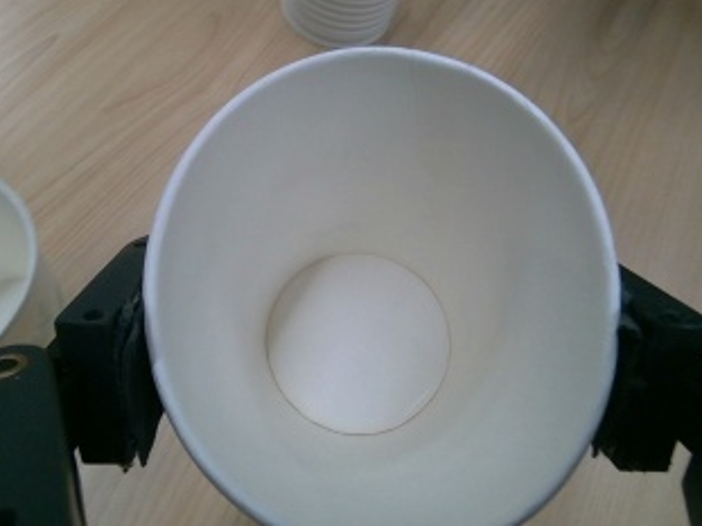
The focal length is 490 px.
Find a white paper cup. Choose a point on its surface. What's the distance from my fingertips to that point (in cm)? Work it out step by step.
Where the fingertips would meet: pixel (344, 287), depth ~ 11.4 cm
White paper cup: pixel (378, 323), depth ~ 13.0 cm
Ahead = object depth - fingertip depth = 13.0 - 11.4 = 1.6 cm
Right of the fingertips ~ 1.0 cm
Down from the fingertips ~ 1.1 cm
Distance = sqrt(ahead**2 + right**2 + down**2) = sqrt(1.6**2 + 1.0**2 + 1.1**2) = 2.2 cm
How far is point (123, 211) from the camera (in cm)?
24.3
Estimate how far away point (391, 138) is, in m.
0.093
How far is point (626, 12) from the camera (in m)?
0.362
